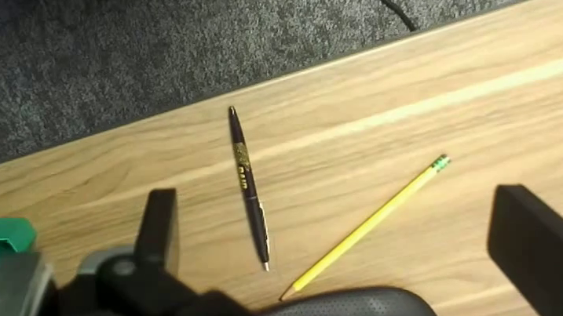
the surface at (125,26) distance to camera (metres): 1.164
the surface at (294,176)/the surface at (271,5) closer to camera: surface at (294,176)
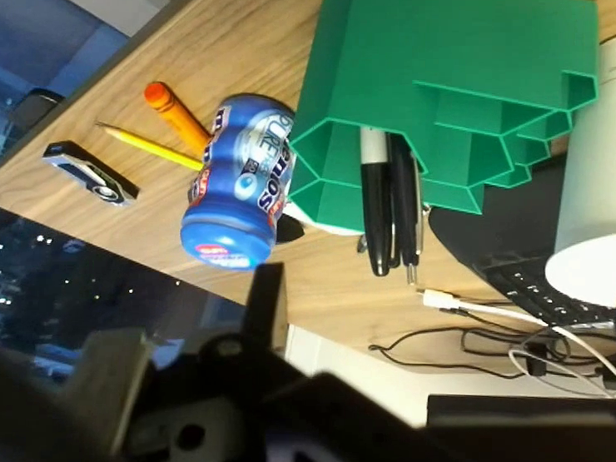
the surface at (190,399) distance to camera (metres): 0.113
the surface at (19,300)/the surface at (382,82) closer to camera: surface at (382,82)
